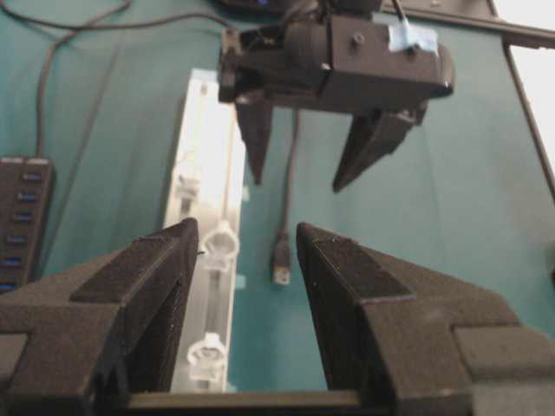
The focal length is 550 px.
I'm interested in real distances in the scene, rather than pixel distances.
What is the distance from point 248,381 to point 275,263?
103mm

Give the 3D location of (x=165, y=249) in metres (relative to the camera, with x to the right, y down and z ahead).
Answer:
(-0.022, 0.010, 0.121)

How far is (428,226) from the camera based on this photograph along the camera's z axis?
1.677ft

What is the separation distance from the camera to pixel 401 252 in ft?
1.600

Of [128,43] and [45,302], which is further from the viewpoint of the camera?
[128,43]

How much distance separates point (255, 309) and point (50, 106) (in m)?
0.287

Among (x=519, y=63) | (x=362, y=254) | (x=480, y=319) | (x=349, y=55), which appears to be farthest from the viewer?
(x=519, y=63)

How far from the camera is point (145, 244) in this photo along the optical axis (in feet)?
0.406

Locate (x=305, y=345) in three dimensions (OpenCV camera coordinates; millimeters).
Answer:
(30, 106, 419)

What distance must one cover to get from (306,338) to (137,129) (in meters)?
0.258

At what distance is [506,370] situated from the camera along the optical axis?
0.071m

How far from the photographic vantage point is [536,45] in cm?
74.1

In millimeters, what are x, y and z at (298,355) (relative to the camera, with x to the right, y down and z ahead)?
(24, 113, 413)

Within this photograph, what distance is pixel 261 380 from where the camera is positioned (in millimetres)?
397

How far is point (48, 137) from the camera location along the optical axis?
1.672 ft

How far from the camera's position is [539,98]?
2.179 ft

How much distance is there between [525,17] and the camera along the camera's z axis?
2.547ft

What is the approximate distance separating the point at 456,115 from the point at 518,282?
21.4 cm

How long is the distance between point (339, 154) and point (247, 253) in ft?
0.506

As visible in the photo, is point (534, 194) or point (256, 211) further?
point (534, 194)

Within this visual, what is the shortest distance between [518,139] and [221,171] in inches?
13.46

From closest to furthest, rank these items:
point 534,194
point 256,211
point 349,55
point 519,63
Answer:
point 349,55, point 256,211, point 534,194, point 519,63

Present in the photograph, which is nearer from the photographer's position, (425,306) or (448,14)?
(425,306)
